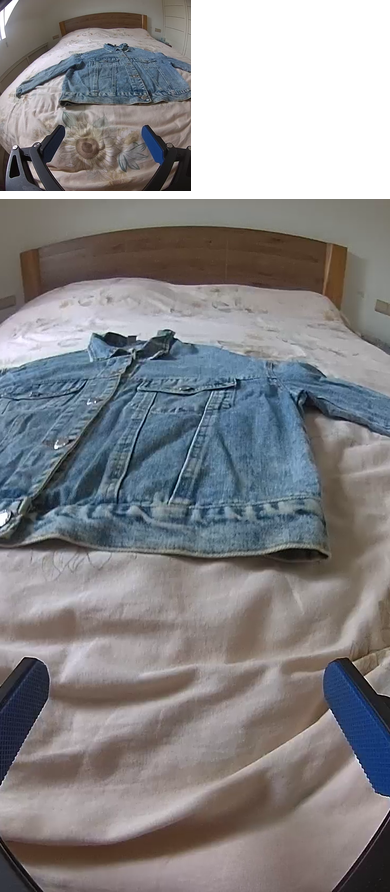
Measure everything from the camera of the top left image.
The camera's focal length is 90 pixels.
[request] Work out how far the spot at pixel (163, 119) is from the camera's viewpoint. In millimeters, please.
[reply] ~153 mm
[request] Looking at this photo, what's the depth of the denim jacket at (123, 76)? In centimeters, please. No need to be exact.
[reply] ~28 cm
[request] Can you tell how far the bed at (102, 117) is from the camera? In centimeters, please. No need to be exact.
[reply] ~19 cm
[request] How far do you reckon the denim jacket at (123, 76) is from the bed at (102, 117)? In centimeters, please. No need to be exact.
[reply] ~16 cm
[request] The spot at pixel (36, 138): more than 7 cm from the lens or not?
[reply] yes
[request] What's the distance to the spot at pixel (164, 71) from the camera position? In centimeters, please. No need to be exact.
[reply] ~27 cm
